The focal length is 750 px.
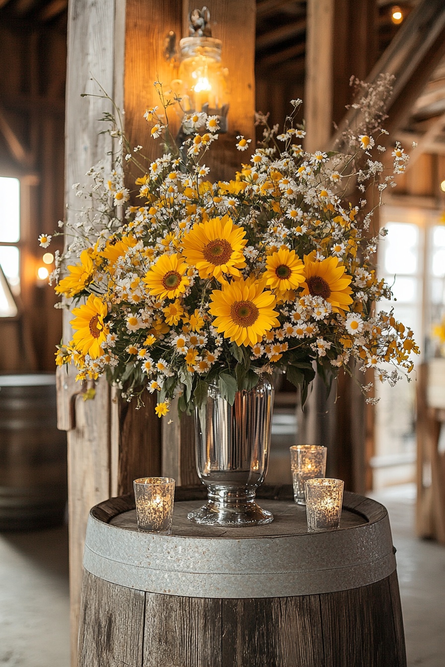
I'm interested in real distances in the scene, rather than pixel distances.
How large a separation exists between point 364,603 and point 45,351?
5804mm

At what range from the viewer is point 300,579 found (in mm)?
1221

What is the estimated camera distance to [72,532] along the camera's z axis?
208 centimetres

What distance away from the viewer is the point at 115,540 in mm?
1314

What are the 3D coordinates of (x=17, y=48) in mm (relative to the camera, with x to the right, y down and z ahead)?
(-1854, -2576, 6727)

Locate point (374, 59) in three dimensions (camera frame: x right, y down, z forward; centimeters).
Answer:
(71, -128, 347)

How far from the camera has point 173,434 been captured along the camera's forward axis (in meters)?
1.98

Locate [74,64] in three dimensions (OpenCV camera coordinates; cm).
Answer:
(-41, -75, 207)

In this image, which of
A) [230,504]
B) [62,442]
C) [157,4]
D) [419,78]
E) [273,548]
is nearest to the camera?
[273,548]

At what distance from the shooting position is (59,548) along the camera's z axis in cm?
416

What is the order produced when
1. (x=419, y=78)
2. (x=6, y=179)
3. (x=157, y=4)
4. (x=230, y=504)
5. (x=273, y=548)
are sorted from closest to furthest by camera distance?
(x=273, y=548)
(x=230, y=504)
(x=157, y=4)
(x=419, y=78)
(x=6, y=179)

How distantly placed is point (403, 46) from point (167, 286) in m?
2.09

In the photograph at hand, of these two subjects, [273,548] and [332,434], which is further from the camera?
[332,434]

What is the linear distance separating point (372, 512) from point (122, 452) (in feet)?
2.33

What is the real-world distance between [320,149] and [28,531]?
288 cm

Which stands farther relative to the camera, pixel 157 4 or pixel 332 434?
pixel 332 434

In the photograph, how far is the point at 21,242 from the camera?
6.68m

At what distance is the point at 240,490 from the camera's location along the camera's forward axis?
1.50m

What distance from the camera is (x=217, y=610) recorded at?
1206 millimetres

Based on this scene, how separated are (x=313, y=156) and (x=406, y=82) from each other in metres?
1.73

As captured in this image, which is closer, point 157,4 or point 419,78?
point 157,4

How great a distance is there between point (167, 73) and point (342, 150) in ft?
3.20

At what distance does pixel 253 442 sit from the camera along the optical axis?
57.6 inches
